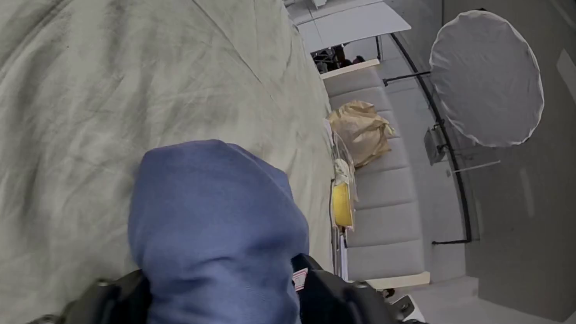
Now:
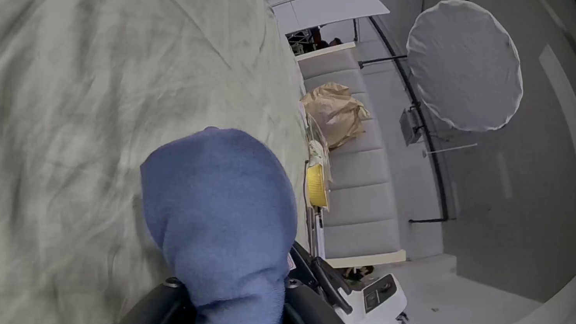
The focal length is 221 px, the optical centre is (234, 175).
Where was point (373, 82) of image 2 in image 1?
[397, 100]
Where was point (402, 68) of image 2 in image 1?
[425, 85]
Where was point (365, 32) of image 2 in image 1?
[388, 49]
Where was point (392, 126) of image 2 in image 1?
[417, 145]
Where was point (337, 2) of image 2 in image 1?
[359, 20]
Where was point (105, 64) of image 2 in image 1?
[135, 64]
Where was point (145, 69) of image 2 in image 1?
[175, 73]
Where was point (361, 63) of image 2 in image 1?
[385, 81]
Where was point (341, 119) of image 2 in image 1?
[367, 138]
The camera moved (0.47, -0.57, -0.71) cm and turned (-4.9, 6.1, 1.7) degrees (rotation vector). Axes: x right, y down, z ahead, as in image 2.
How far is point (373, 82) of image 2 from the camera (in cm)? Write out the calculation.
In image 1: (397, 100)
Lens distortion: too large to triangulate
Depth: about 634.4 cm
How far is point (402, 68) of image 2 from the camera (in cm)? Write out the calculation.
In image 1: (425, 85)
Lens distortion: too large to triangulate
Depth: about 533.4 cm
